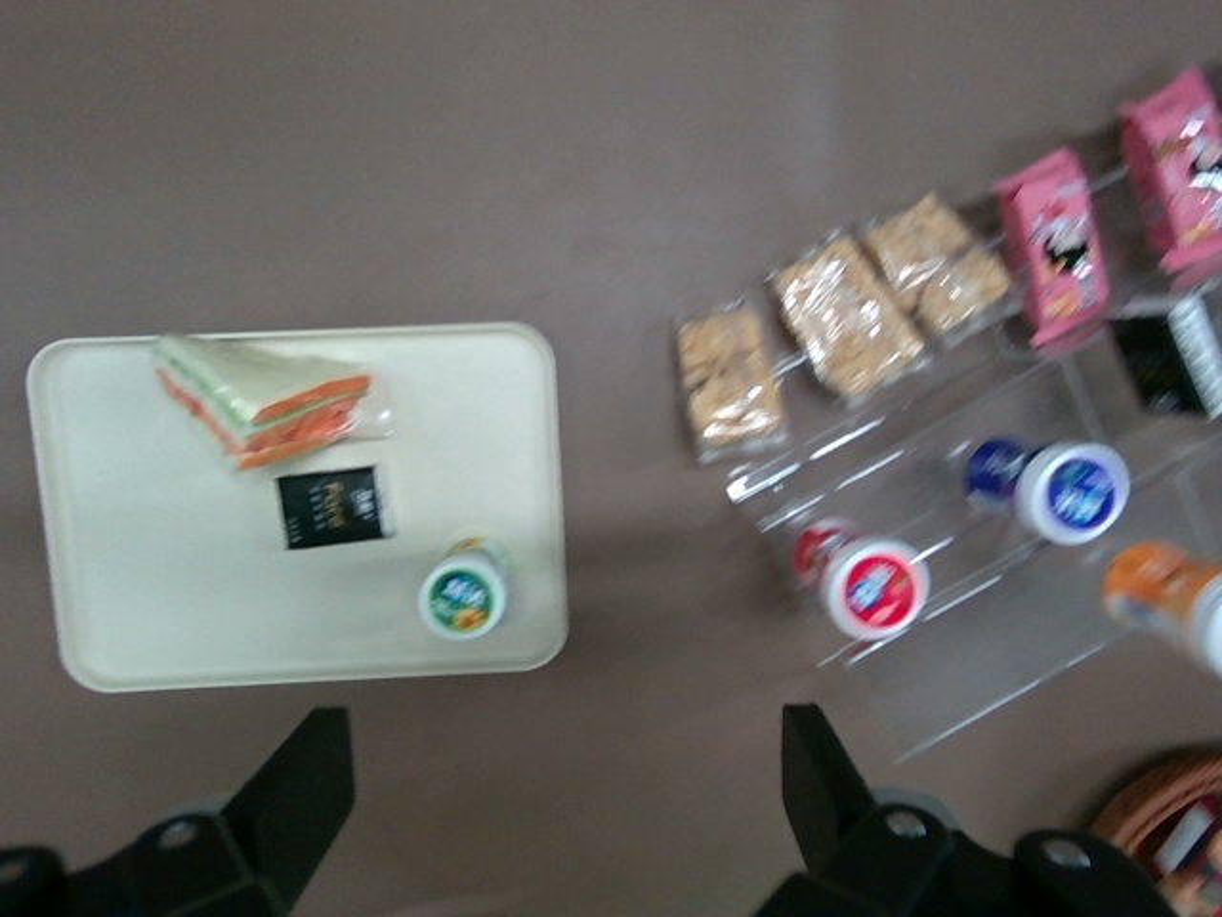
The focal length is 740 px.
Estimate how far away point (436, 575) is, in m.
0.49
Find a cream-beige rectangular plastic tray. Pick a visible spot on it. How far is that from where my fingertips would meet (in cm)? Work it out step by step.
Where the fingertips would meet: pixel (573, 712), depth ≈ 15.5 cm
Cream-beige rectangular plastic tray: pixel (180, 587), depth ≈ 56.1 cm
Ahead = object depth - fingertip depth = 56.1 - 15.5 = 40.6 cm
Right of the fingertips ≈ -32.7 cm
Down from the fingertips ≈ 4.5 cm
Total distance = √(ahead² + right² + down²) = √(40.6² + (-32.7)² + 4.5²) = 52.3 cm
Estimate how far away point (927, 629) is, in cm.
59.8
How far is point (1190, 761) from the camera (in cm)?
61.8
